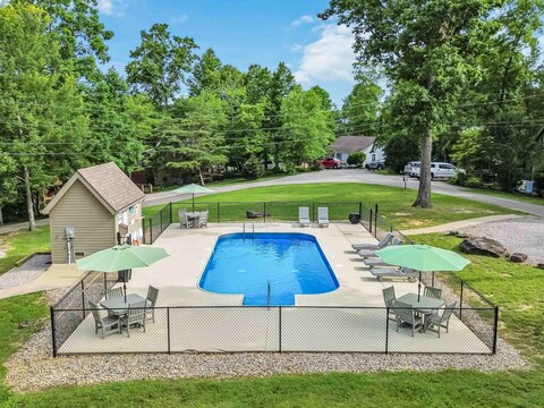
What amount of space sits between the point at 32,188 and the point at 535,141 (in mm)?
40488

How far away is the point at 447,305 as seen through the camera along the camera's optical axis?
12.3 m

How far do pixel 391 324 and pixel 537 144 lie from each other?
33.0 m

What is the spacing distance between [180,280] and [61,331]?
191 inches

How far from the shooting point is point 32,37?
27139mm

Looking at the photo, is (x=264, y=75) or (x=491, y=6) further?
(x=264, y=75)

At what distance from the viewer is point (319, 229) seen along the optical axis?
2413cm

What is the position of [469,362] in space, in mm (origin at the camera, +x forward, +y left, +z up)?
(9383, -4280, -3422)

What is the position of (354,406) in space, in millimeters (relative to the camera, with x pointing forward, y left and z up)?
(7719, -1463, -3602)

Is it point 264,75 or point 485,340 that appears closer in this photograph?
point 485,340

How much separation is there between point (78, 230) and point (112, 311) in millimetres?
8219

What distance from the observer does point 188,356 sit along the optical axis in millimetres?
9633

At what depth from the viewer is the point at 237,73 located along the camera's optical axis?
70.1m

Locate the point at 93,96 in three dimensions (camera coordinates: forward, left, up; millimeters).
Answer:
(41311, 17013, 10208)

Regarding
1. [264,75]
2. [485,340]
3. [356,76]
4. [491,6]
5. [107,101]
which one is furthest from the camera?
[356,76]

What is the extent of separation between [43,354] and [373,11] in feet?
85.5

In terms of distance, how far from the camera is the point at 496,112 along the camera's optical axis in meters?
40.0

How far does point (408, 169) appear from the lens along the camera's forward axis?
4638cm

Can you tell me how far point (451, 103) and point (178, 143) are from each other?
29.0 meters

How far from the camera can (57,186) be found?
3931 centimetres

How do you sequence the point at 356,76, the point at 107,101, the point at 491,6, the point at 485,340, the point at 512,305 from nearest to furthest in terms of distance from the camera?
the point at 485,340, the point at 512,305, the point at 491,6, the point at 107,101, the point at 356,76

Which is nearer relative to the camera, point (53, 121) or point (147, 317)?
point (147, 317)

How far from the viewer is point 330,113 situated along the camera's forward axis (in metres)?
65.4
